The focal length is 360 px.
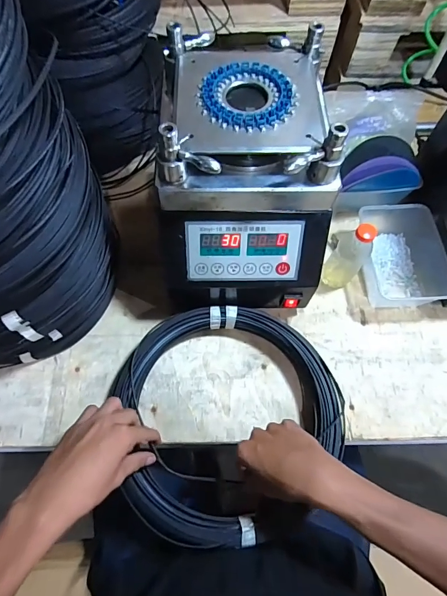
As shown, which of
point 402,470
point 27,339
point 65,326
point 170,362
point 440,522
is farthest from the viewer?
point 402,470

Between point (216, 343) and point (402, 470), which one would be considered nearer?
point (216, 343)

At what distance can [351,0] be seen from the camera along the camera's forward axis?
0.818 m

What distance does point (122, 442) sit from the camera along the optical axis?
38.7cm

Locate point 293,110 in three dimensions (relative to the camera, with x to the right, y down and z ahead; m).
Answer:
(0.080, -0.215, 0.406)

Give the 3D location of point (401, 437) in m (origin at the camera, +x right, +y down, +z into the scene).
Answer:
(0.258, 0.202, 0.531)

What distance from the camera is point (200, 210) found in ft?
1.438

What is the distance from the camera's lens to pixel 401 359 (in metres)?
0.576

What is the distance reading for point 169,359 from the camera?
22.14 inches

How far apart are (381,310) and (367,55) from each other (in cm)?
65.0

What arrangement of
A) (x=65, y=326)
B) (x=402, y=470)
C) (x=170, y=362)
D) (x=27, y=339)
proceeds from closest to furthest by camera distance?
(x=27, y=339)
(x=65, y=326)
(x=170, y=362)
(x=402, y=470)

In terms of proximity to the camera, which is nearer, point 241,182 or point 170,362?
point 241,182

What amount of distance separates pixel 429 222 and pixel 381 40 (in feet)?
1.704

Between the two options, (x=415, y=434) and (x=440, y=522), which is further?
(x=415, y=434)

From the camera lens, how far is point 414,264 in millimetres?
643

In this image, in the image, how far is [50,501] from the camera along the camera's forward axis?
12.90 inches

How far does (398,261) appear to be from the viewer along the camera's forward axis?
0.634 meters

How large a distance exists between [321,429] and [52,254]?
15.92 inches

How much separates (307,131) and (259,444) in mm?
360

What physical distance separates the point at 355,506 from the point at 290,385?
215 mm

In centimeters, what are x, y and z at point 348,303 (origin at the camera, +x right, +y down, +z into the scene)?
(21.3, 1.0, 61.4)

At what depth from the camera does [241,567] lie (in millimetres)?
399

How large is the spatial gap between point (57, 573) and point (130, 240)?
55.3 centimetres
